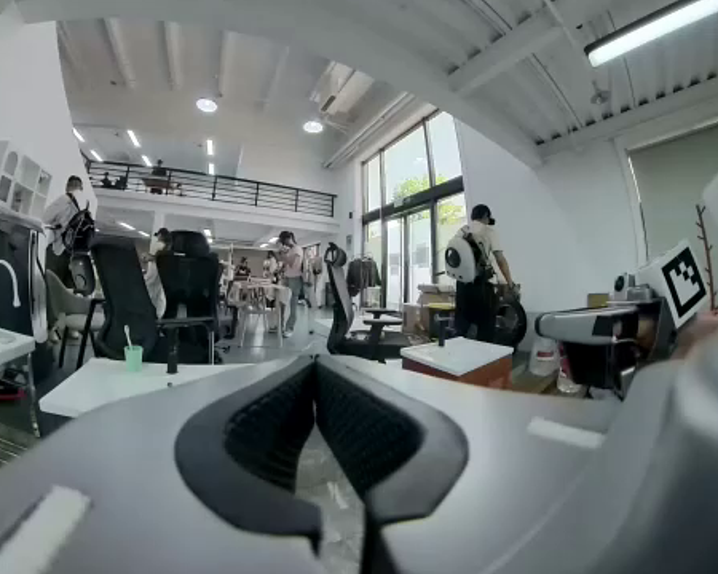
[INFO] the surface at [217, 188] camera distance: 5257 mm
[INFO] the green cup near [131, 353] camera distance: 643 mm
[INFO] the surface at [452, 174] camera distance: 4185 mm
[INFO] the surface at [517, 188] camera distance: 3008 mm
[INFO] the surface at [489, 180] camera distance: 3352 mm
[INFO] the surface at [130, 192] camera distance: 3905 mm
